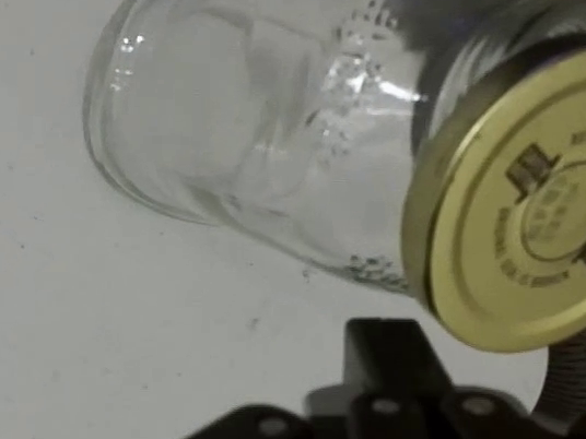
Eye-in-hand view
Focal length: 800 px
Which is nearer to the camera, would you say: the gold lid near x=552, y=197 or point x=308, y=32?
the gold lid near x=552, y=197
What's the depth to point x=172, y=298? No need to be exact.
about 0.32 m
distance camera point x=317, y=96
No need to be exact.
about 0.18 m
